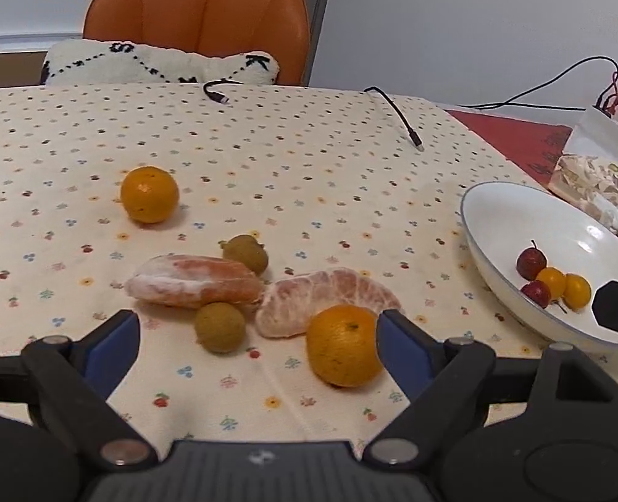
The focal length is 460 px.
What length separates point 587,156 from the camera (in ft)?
1.59

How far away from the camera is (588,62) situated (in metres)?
0.84

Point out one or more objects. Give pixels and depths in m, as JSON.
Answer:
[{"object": "small brown fruit", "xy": [220, 327], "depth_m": 0.218}]

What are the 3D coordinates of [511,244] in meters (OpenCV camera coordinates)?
(0.175, -0.002, 0.370)

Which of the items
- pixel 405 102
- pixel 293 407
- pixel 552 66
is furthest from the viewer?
pixel 552 66

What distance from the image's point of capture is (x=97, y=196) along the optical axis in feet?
1.00

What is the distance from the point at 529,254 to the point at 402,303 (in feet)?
0.41

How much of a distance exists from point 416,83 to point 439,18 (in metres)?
0.23

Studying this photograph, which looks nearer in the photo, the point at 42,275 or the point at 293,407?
the point at 293,407

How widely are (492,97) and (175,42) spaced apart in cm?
81.6

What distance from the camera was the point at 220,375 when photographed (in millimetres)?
217

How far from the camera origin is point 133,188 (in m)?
0.28

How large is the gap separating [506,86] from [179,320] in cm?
111.4

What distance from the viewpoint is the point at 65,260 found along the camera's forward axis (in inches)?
9.76

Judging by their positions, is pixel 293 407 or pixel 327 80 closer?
pixel 293 407

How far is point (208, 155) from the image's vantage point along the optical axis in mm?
389

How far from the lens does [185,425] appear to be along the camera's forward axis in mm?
190

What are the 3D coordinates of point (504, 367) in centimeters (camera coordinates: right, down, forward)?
(4.5, 2.7, 9.6)
